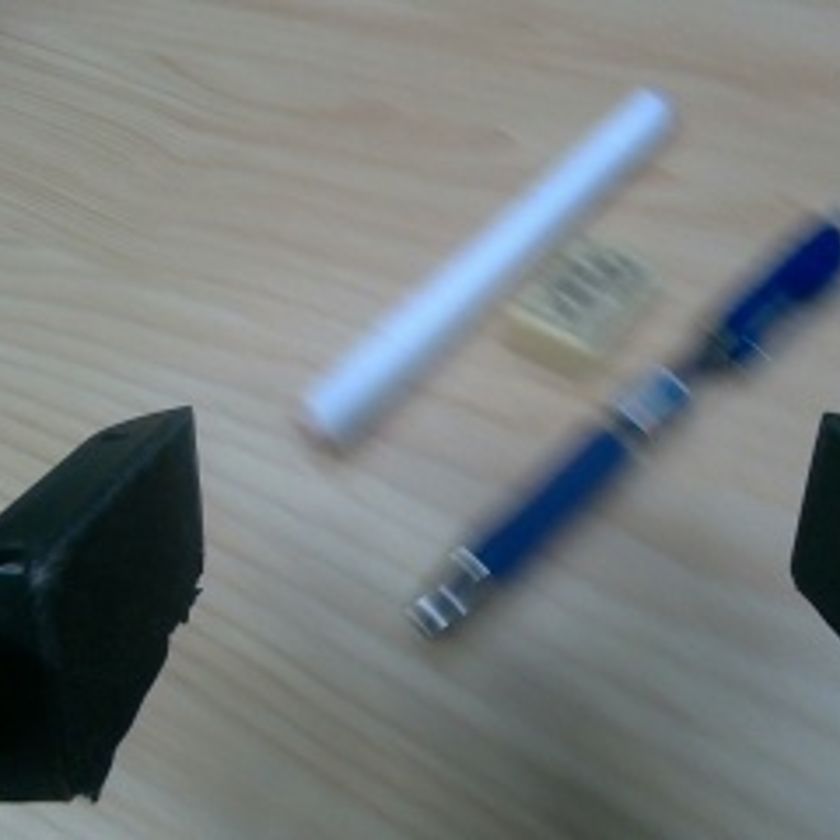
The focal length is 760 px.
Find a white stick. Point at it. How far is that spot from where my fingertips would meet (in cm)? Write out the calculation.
Where the fingertips would meet: at (482, 463), depth ≈ 11.2 cm
White stick: at (488, 264), depth ≈ 18.4 cm
Forward = object depth − fingertip depth = 18.4 − 11.2 = 7.2 cm
Right of the fingertips ≈ 0.7 cm
Down from the fingertips ≈ -4.4 cm
Distance = √(forward² + right² + down²) = √(7.2² + 0.7² + (-4.4)²) = 8.5 cm
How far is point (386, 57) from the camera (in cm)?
26.1
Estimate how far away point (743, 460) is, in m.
0.16
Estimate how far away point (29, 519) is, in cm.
6.8
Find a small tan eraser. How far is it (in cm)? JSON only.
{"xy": [582, 302], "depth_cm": 17.2}
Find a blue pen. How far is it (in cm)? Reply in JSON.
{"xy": [617, 442], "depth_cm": 15.3}
